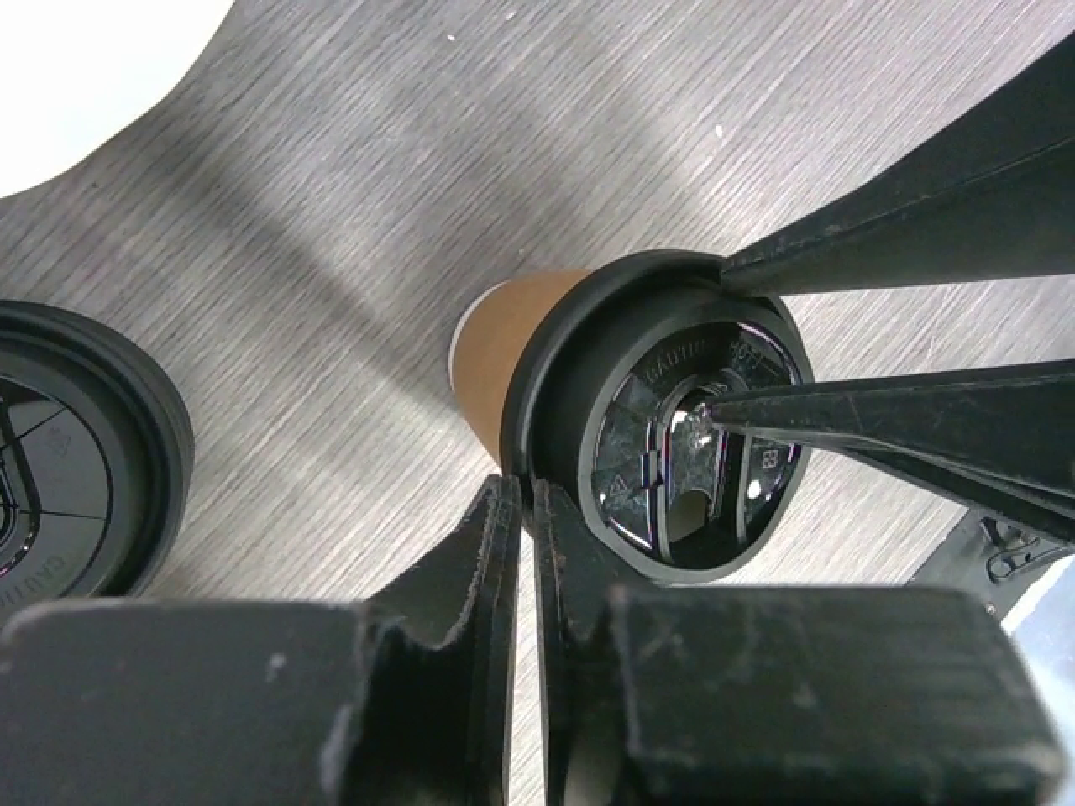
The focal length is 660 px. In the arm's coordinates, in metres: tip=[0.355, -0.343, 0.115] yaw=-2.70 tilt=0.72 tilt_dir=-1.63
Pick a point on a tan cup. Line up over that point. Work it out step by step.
Tan cup: pixel (494, 331)
Where the gripper would land: (420, 391)
Offset right in the picture ≈ 0.012 m
Offset up in the picture ≈ 0.028 m
Picture right, in the arm's axes = (cos(yaw), sin(yaw)) = (cos(-2.70), sin(-2.70)) = (-0.904, -0.427)
Picture up, in the arm's axes = (-sin(yaw), cos(yaw)) = (0.427, -0.904)
Move = offset right × picture right + offset up × picture up = 0.012 × (-0.904, -0.427) + 0.028 × (0.427, -0.904) = (0.001, -0.030) m
Target = tip + move = (0.355, -0.343) + (0.001, -0.030) = (0.356, -0.373) m
Distance to move = √(0.001² + (-0.030)²) = 0.030 m
Lined up before the move (within 0.02 m)? 0.030 ≥ 0.02, so no
